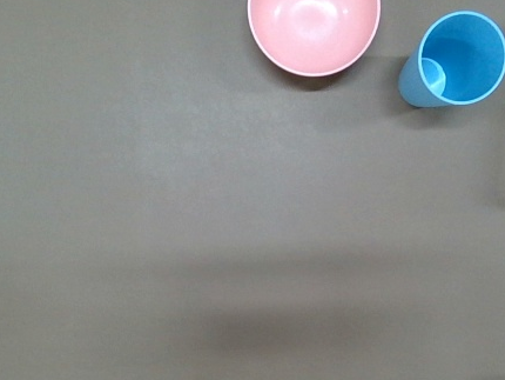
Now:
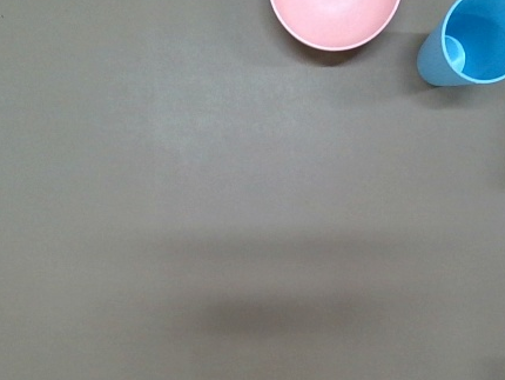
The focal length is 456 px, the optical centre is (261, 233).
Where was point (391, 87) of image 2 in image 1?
[374, 110]
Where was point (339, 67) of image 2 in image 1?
[322, 92]
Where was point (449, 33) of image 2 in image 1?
[427, 56]
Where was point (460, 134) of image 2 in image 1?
[445, 153]
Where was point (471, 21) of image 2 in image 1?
[448, 45]
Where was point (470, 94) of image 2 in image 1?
[452, 114]
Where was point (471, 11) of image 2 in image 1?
[447, 35]
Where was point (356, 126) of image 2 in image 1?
[341, 148]
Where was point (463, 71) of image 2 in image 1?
[443, 93]
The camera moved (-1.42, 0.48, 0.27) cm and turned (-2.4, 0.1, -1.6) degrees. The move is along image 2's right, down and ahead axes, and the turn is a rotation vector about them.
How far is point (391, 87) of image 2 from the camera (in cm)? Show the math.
In image 1: (374, 110)
Lens distortion: small
Without the rotation = (374, 110) rotated by (2.4, -0.1, 1.6) degrees = (378, 93)
Parallax in x = 378 − 391 = -13 px
Pixels from centre = 378 − 261 = 117 px
Depth = (focal length × move right − pixels from centre × move ahead) ÷ parallax = (456 × (-1.42) − 117 × 0.27) ÷ (-13) = (-647.52 − 31.59) ÷ (-13) = -679.11 ÷ (-13) = 52.2 cm
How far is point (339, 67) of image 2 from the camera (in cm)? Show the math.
In image 1: (322, 92)
Lens distortion: small
Without the rotation = (322, 92) rotated by (2.4, -0.1, 1.6) degrees = (326, 73)
Parallax in x = 326 − 339 = -13 px
Pixels from centre = 326 − 261 = 65 px
Depth = (focal length × move right − pixels from centre × move ahead) ÷ parallax = (456 × (-1.42) − 65 × 0.27) ÷ (-13) = (-647.52 − 17.55) ÷ (-13) = -665.07 ÷ (-13) = 51.2 cm
